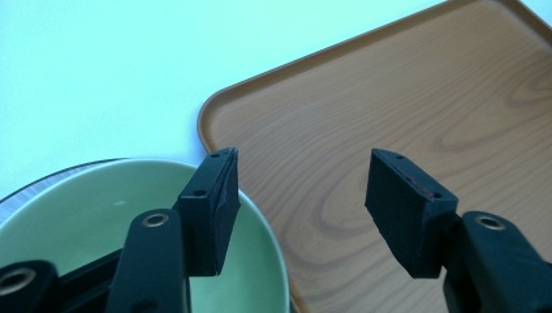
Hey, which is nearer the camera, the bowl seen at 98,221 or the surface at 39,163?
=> bowl seen at 98,221
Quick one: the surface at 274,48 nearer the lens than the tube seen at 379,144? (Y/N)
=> Not in the image.
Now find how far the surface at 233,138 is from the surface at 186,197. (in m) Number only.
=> 0.144
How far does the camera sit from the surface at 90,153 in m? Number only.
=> 0.199
